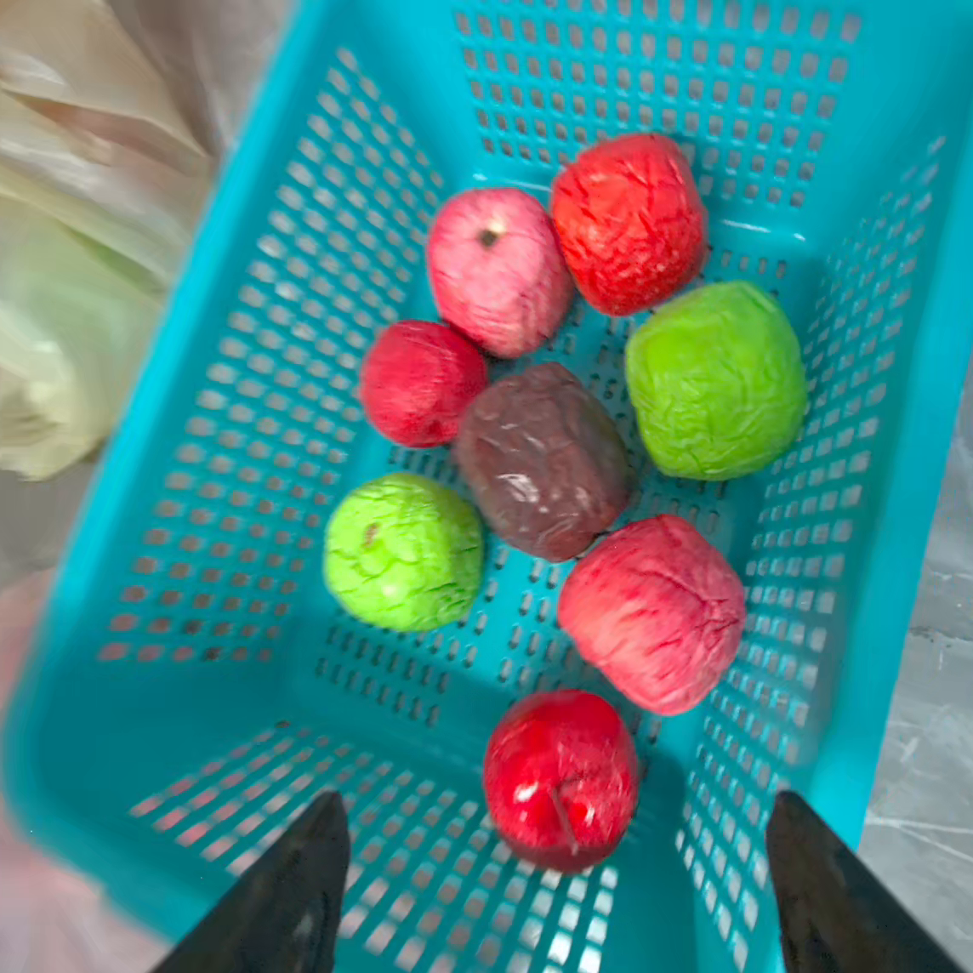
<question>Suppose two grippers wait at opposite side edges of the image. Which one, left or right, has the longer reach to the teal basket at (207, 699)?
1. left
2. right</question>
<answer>2. right</answer>
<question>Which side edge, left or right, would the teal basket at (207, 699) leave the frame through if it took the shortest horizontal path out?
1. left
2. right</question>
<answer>1. left</answer>
